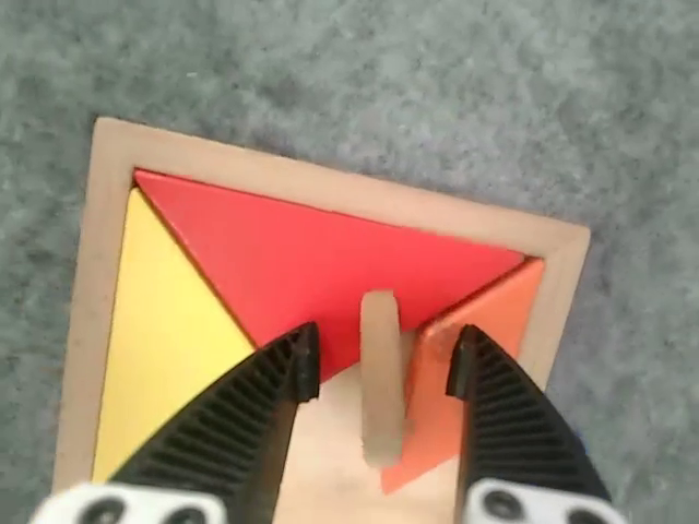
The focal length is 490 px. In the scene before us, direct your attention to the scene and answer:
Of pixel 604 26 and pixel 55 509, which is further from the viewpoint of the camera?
pixel 604 26

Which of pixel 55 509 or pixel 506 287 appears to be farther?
pixel 506 287

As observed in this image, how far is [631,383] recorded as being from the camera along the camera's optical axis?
139 mm

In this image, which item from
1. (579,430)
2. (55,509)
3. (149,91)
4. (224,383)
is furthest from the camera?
(579,430)

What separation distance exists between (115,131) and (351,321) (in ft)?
0.230

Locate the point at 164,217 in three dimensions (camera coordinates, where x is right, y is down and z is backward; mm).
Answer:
(-46, -11, -117)

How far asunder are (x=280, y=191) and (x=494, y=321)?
62mm

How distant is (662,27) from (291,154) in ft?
0.318

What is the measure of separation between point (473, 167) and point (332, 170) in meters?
0.037

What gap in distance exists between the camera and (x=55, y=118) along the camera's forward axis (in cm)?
11.9

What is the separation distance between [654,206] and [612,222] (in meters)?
0.012

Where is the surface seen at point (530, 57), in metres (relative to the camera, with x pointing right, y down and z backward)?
(0.042, -0.050, -0.121)

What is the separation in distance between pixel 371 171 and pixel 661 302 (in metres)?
0.087

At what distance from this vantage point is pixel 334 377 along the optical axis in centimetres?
13.1

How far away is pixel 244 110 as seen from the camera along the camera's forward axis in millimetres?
121

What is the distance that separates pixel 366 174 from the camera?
12.5 centimetres

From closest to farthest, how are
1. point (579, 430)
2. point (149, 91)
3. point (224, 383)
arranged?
point (224, 383)
point (149, 91)
point (579, 430)

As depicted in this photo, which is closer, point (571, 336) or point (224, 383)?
point (224, 383)

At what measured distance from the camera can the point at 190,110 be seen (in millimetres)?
120

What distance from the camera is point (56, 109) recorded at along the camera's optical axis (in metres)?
0.119

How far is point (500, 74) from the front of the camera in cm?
12.2

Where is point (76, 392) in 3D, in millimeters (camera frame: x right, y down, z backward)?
(-70, 32, -122)

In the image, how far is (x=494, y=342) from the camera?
11.3 cm
